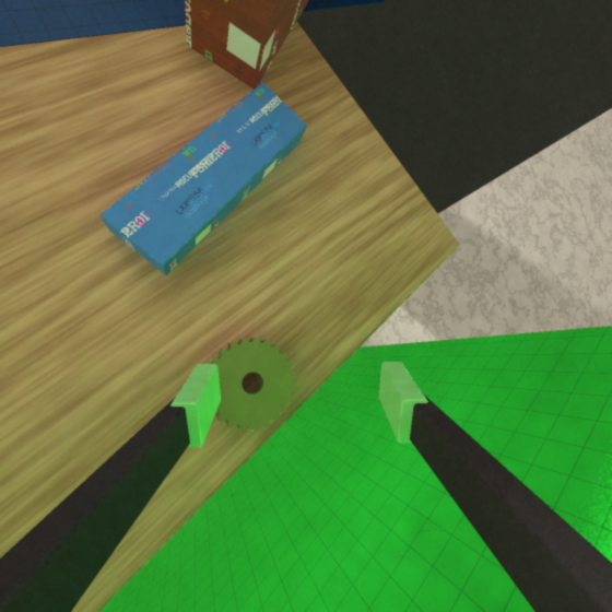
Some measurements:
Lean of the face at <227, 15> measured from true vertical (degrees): 0
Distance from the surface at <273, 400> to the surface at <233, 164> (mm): 134
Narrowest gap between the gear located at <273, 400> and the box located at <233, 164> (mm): 51
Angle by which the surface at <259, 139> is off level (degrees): 0
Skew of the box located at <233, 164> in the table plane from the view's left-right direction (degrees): 53
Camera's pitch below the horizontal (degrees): 68
